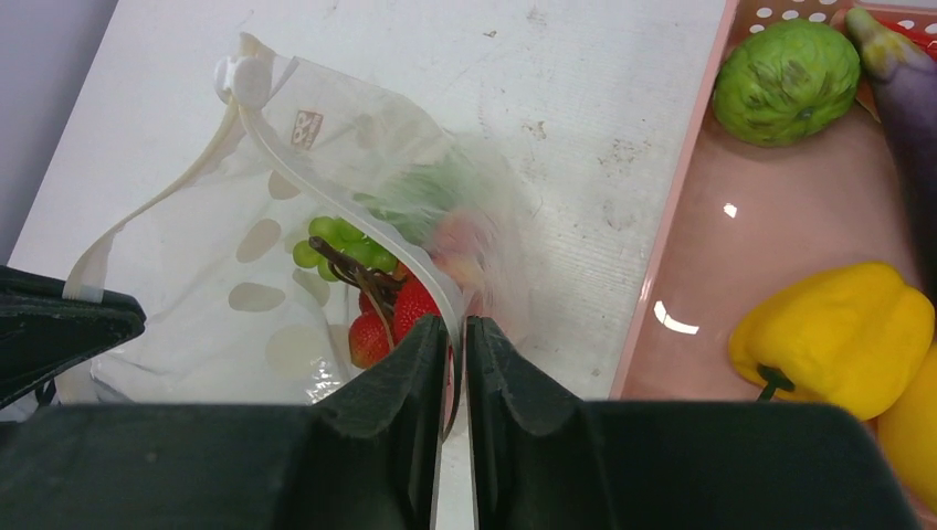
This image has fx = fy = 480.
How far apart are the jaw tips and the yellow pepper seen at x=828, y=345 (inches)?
8.1 inches from the fingertips.
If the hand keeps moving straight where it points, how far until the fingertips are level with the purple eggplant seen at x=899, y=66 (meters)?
Approx. 0.157 meters.
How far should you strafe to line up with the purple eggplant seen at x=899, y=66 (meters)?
My estimate is 0.231 meters right.
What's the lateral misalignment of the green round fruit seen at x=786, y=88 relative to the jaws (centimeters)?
17.9 centimeters right, roughly.
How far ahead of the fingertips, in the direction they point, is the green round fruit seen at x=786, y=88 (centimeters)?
Approx. 15.8 centimeters.
